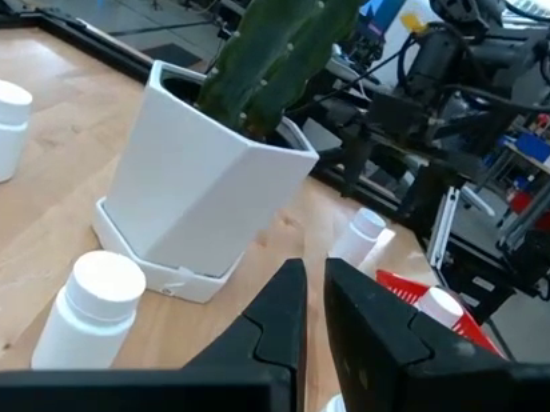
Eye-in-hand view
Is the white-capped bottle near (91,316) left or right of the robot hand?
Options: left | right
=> left
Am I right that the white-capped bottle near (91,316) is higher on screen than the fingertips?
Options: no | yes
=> no
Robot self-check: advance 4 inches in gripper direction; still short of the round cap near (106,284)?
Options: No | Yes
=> No
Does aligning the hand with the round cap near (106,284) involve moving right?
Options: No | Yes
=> No
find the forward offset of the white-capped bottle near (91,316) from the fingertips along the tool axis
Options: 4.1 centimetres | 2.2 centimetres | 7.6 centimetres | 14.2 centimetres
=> 7.6 centimetres
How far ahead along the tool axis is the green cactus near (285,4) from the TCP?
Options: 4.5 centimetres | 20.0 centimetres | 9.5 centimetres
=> 20.0 centimetres
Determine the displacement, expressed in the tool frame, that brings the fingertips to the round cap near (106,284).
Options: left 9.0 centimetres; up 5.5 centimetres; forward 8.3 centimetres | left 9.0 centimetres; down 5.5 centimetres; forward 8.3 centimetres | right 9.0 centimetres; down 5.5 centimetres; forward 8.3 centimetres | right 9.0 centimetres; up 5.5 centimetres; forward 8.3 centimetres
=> left 9.0 centimetres; down 5.5 centimetres; forward 8.3 centimetres
